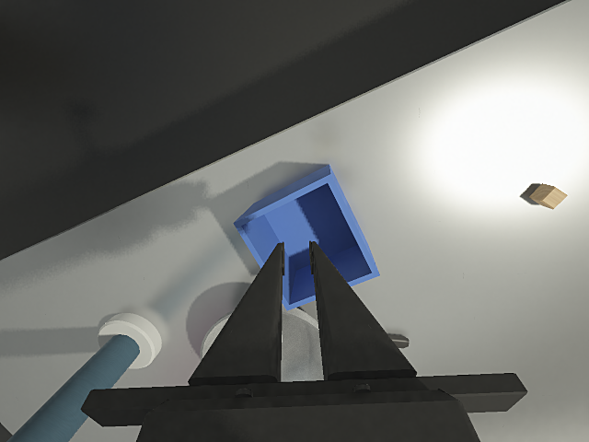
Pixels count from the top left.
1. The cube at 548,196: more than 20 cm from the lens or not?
yes
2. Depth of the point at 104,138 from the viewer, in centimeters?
about 100.2 cm
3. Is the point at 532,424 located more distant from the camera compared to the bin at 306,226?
yes
